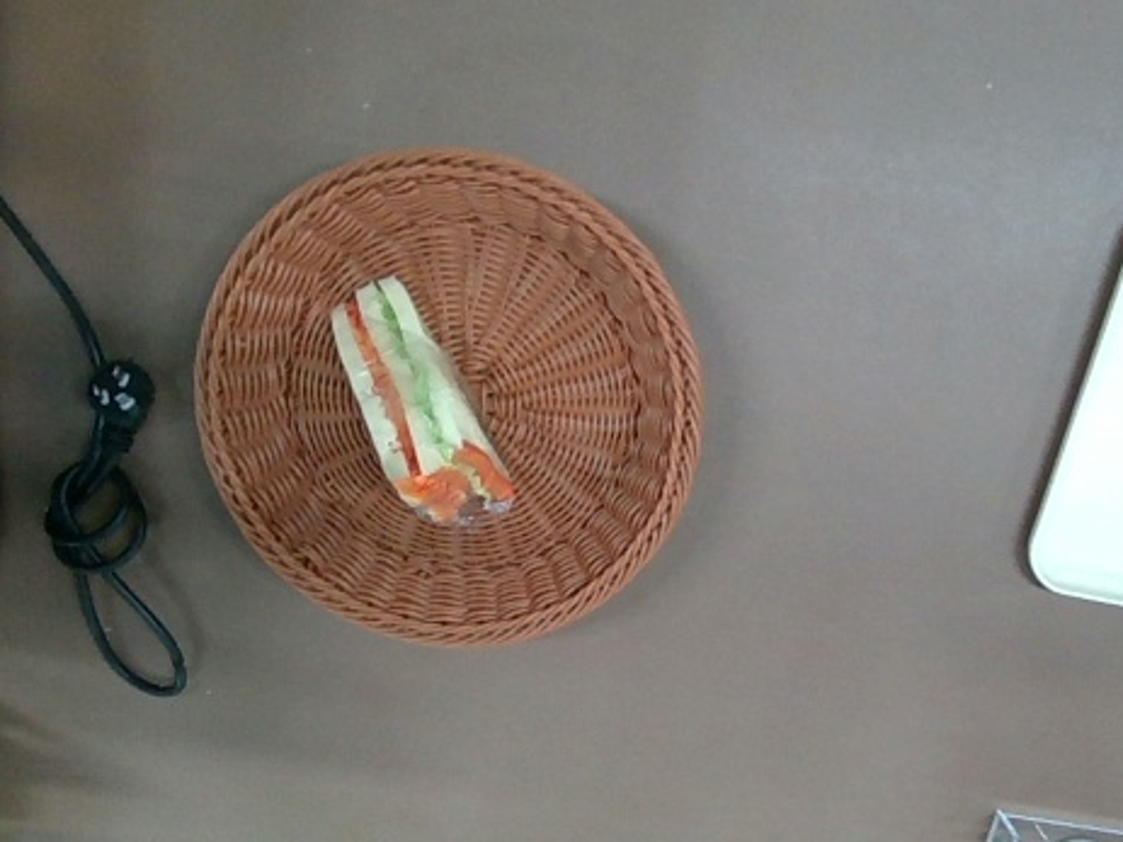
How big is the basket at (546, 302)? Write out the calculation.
Actual size ~ 29.0 cm
Opposite edges: (197, 397), (699, 397)
Size in the image = 699 - 197 = 502 px
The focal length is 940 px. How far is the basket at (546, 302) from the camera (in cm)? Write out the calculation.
Distance from the camera = focal length * actual size / size in the image = 940 * 29.0 / 502 = 54.3 cm
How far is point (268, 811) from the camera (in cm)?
66.2
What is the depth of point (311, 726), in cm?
64.7
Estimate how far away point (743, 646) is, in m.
0.643
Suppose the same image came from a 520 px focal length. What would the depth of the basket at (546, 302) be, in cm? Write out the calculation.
Distance from the camera = focal length * actual size / size in the image = 520 * 29.0 / 502 = 30.0 cm
